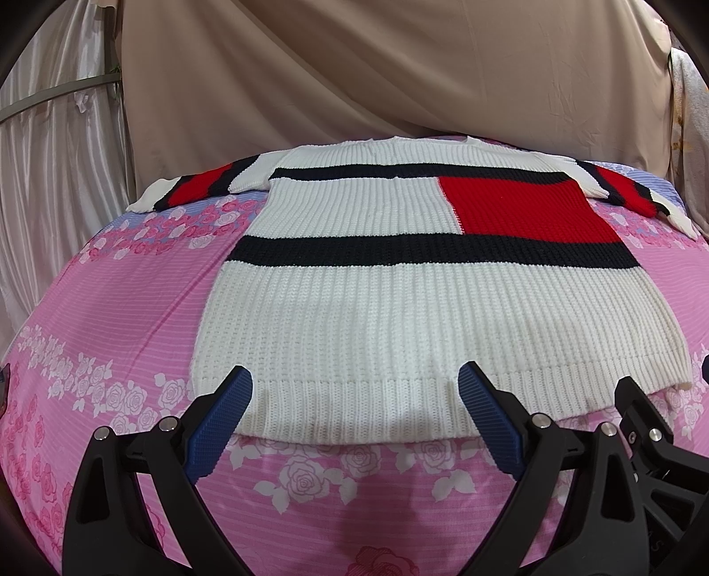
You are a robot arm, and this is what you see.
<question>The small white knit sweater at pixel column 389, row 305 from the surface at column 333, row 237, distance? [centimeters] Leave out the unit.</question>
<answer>10</answer>
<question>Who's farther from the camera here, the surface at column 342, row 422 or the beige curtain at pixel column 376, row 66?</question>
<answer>beige curtain at pixel column 376, row 66</answer>
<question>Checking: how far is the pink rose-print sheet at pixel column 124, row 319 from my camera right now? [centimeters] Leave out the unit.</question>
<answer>20</answer>
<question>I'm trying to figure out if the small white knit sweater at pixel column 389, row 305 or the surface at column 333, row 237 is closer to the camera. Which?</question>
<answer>small white knit sweater at pixel column 389, row 305</answer>
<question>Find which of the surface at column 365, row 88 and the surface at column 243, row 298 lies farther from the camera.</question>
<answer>surface at column 365, row 88</answer>
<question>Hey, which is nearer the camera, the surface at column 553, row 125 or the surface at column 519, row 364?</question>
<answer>surface at column 519, row 364</answer>
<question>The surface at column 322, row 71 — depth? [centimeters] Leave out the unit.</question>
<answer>42</answer>
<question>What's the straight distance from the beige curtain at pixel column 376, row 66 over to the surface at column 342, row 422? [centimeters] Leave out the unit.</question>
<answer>58</answer>
